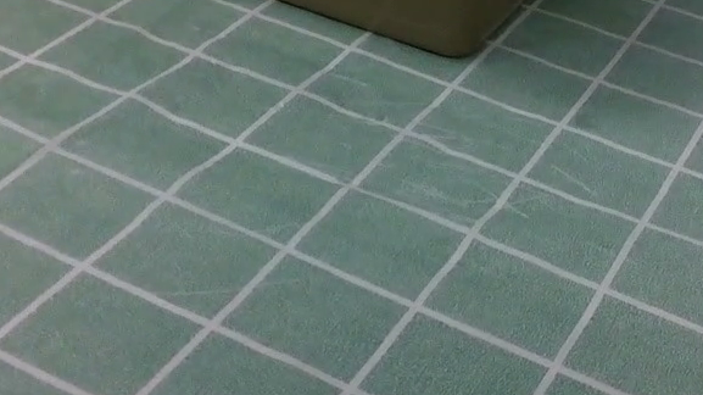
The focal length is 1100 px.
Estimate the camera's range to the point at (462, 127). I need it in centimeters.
around 41.9 cm
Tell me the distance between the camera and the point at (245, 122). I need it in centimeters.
around 41.7 cm
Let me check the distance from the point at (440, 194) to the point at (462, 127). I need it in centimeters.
around 4.3 cm
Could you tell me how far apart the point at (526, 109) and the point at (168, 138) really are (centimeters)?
around 13.6 cm
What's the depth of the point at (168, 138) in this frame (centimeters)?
around 40.8 cm
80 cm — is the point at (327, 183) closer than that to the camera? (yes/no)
yes
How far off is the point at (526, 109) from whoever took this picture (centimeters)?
around 42.9 cm
